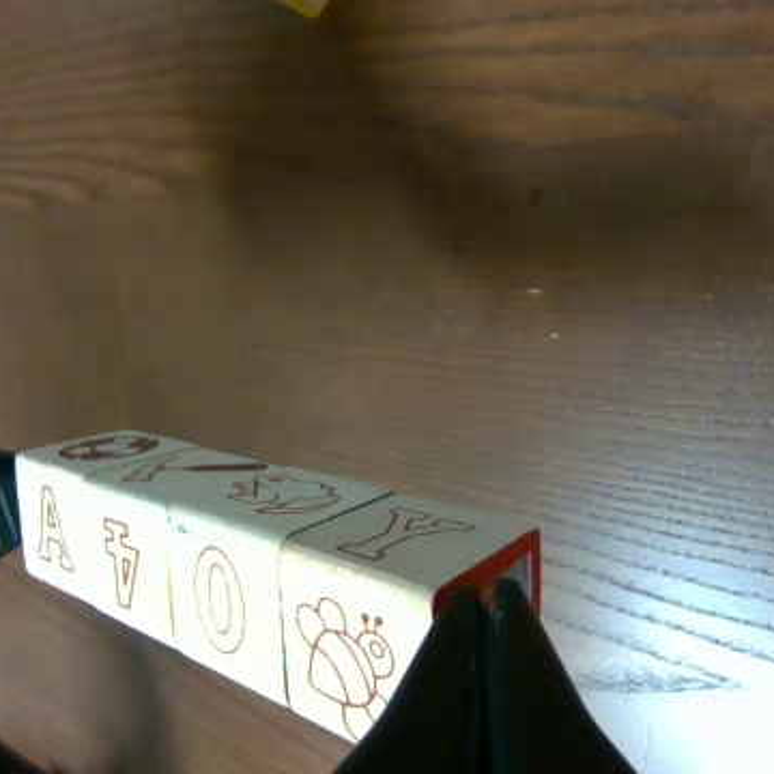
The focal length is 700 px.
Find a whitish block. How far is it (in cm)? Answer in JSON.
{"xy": [377, 566], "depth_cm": 10.2}
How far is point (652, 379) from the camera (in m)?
0.231
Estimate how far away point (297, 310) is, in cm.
31.4
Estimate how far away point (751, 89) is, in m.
0.209
